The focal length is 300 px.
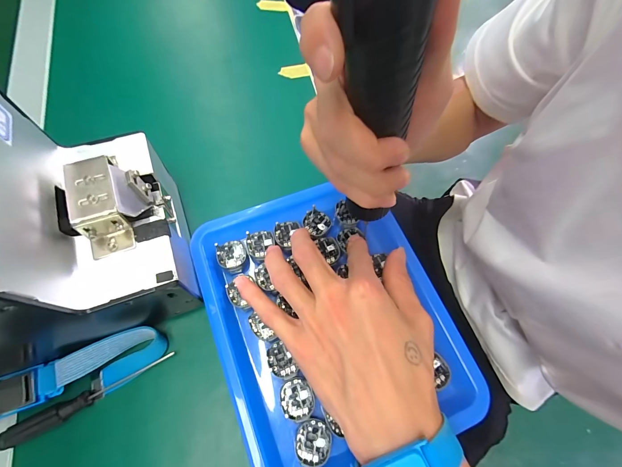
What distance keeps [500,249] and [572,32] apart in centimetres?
19.3

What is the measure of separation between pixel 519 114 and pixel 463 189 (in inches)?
8.18

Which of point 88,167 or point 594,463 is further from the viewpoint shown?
point 594,463

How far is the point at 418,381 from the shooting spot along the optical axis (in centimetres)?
17.7

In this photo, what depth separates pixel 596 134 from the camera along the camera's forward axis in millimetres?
217

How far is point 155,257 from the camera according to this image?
7.46 inches

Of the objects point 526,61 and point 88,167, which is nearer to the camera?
point 88,167

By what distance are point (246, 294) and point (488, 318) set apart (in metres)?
0.335

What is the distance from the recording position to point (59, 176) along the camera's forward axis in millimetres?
210

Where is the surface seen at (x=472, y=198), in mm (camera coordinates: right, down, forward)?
(202, -43, 380)

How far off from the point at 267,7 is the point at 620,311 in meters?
0.499

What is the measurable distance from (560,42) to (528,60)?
0.027 metres

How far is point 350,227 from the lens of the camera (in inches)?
10.93

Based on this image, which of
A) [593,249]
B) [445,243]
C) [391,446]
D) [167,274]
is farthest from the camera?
[445,243]

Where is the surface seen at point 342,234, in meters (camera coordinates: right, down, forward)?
(0.029, 0.001, 0.276)

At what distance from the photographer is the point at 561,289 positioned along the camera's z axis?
253 mm

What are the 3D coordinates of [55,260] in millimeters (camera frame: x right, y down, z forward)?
(-154, 16, 183)

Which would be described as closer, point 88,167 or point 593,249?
point 88,167

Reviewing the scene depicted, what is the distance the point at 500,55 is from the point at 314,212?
23.1 cm

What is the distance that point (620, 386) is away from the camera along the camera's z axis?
0.728 ft

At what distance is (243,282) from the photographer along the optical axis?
22.7 centimetres

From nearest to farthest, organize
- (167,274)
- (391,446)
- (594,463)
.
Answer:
1. (391,446)
2. (167,274)
3. (594,463)

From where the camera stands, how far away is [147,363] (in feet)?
0.758
